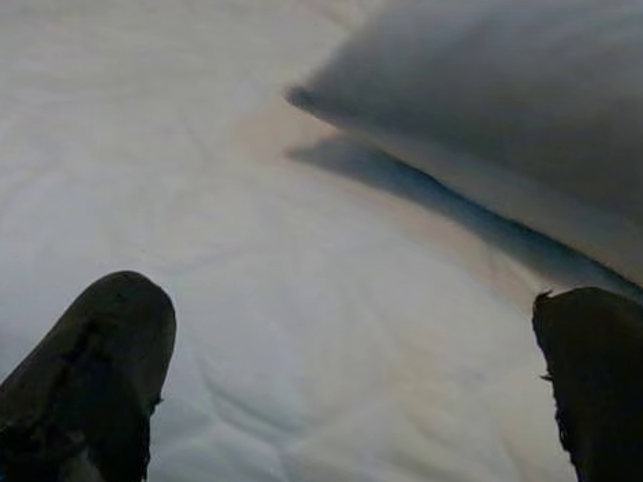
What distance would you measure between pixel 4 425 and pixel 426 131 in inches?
12.71

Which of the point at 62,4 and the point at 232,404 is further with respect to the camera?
the point at 62,4

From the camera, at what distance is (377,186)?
413 millimetres

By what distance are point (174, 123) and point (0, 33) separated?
0.855ft

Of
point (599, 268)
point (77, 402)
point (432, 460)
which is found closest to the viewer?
point (77, 402)

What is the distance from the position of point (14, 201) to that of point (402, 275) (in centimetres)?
26.0

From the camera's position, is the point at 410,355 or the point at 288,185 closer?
the point at 410,355

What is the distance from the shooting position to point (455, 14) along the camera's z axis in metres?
0.350

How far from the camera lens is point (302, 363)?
300mm

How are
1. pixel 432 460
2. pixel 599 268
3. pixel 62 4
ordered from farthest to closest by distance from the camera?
pixel 62 4
pixel 599 268
pixel 432 460

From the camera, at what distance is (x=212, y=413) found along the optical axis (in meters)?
0.289

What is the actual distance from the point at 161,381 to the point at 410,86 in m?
0.296

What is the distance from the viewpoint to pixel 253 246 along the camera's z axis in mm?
353

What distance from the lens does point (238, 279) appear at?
0.332 meters

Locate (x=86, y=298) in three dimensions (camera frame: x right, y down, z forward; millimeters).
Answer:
(-38, 9, 89)

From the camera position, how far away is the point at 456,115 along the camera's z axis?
0.339 meters

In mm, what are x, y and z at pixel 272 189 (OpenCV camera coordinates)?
(-36, -37, 401)

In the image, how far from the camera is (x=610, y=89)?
0.295 m

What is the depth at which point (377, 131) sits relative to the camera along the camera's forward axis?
372 millimetres

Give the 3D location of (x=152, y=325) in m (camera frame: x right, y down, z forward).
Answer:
(-0.028, 0.014, 0.091)

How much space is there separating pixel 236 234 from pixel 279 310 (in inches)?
2.68

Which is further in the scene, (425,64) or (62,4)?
(62,4)

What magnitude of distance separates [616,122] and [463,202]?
0.424 ft
